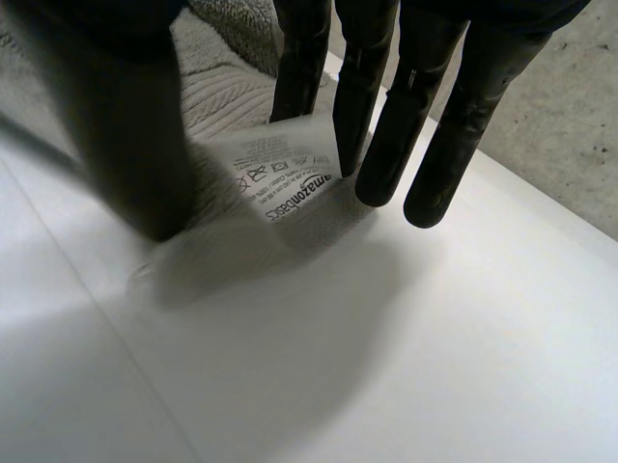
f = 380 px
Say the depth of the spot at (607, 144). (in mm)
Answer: roughly 448 millimetres
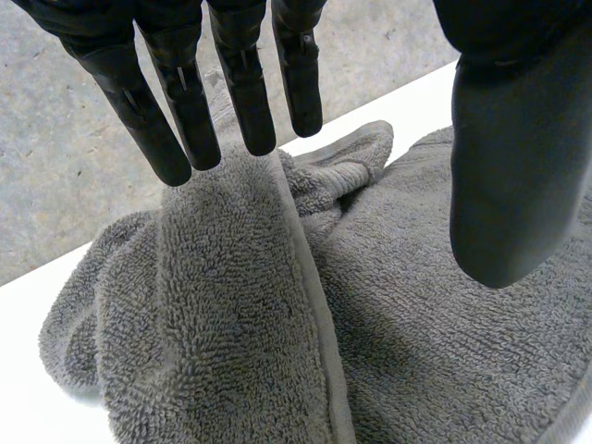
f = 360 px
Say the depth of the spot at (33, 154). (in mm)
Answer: roughly 515 millimetres
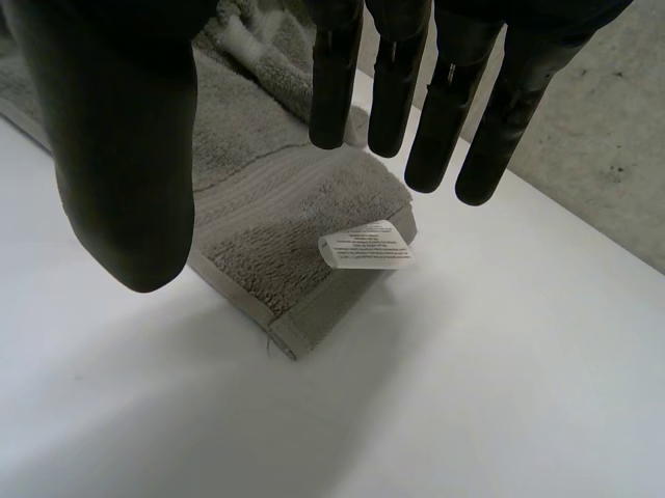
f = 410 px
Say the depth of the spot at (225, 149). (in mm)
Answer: roughly 242 millimetres
